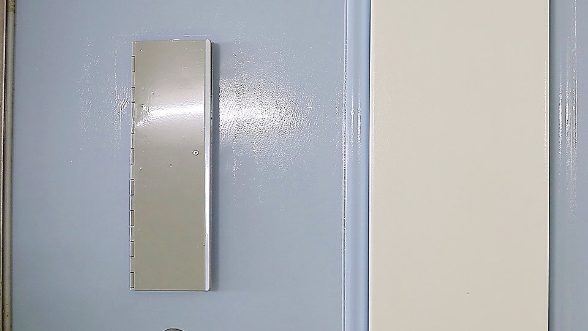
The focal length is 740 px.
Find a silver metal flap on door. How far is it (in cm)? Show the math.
Position in the image: (170, 166)
Edge pixels: (168, 289), (173, 43)
Span in pixels = sqrt((173 - 168)**2 + (289 - 43)**2) = 246 px
True span ~ 49.4 cm
Distance = focal length * true span / span in pixels = 740 * 49.4 / 246 = 148.6 cm
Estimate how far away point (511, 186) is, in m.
1.452
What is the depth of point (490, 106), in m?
1.453
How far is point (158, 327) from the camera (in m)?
1.518
